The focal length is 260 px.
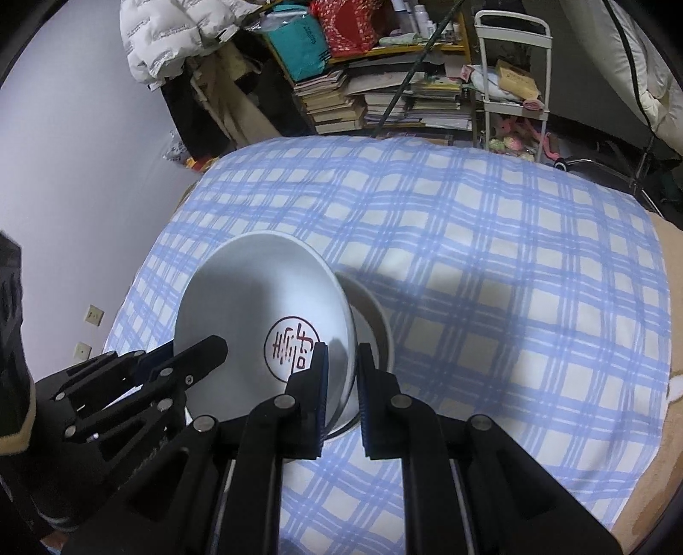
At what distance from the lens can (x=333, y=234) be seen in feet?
0.98

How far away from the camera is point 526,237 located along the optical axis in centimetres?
21.7

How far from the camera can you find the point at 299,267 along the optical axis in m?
0.13

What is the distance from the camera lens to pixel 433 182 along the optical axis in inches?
11.13

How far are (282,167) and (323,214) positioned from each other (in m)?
0.15

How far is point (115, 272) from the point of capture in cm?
92.9

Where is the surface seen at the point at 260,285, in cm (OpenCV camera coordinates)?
(-4.7, 0.1, 15.0)

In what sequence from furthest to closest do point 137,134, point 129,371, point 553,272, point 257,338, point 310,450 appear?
point 137,134 → point 553,272 → point 257,338 → point 129,371 → point 310,450

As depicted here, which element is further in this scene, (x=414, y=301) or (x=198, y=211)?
(x=198, y=211)

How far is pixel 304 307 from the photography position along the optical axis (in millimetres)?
147

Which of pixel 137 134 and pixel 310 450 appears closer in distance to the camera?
pixel 310 450

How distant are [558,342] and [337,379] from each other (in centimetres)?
18.8

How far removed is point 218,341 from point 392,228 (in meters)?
0.20

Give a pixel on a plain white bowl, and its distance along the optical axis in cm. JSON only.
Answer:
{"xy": [372, 315], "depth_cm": 18.3}

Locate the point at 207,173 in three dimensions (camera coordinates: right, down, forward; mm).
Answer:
(-327, -268, 546)

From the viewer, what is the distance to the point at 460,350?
198 millimetres

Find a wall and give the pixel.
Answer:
(64, 170)

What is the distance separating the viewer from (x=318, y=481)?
7.45 inches

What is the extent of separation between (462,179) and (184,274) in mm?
415
